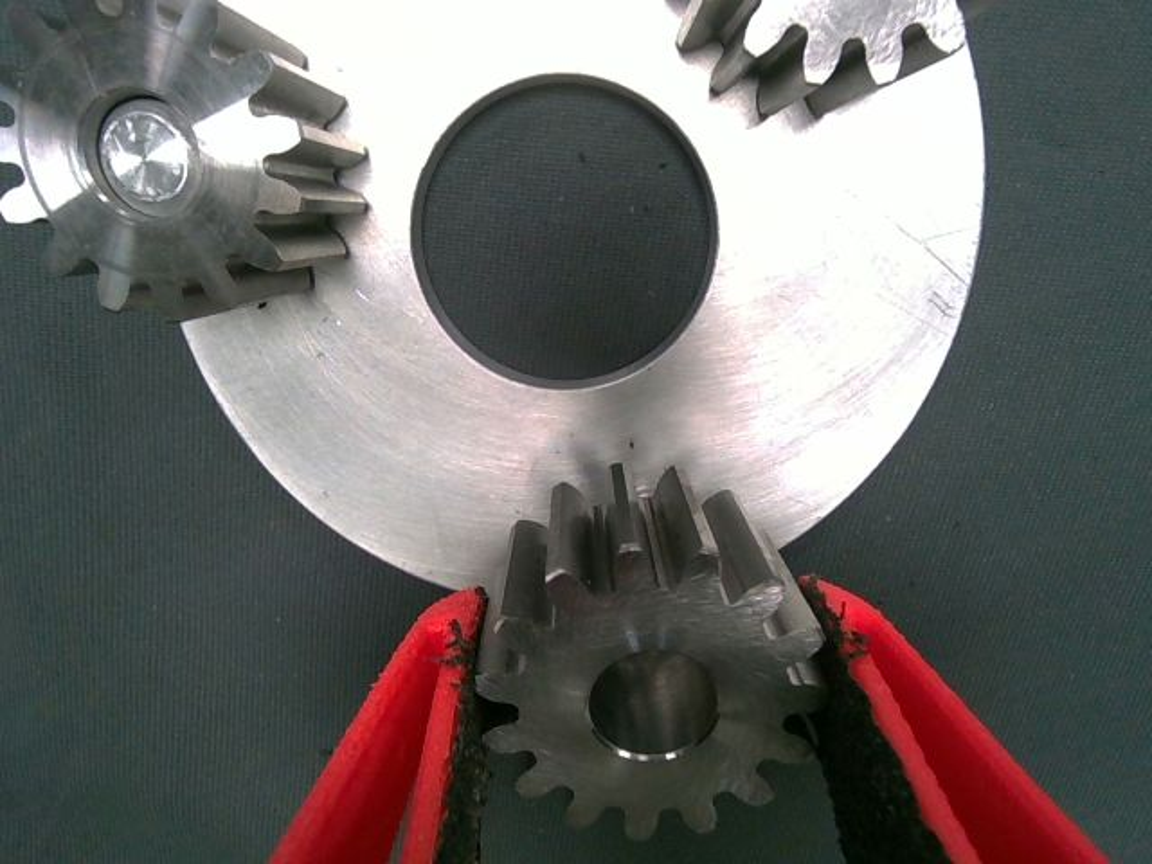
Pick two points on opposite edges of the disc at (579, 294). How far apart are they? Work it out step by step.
True size ≈ 11.3 cm
Endpoints: (306, 294), (965, 294)
Apparent size = 965 - 306 = 659 px
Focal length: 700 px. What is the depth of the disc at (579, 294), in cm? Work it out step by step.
Distance = focal length × true size / apparent size = 700 × 11.3 / 659 = 12.0 cm
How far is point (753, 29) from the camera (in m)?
0.08
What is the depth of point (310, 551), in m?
0.14
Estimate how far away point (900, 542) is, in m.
0.14
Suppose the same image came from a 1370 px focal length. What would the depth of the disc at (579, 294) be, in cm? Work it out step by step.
Distance = focal length × true size / apparent size = 1370 × 11.3 / 659 = 23.5 cm
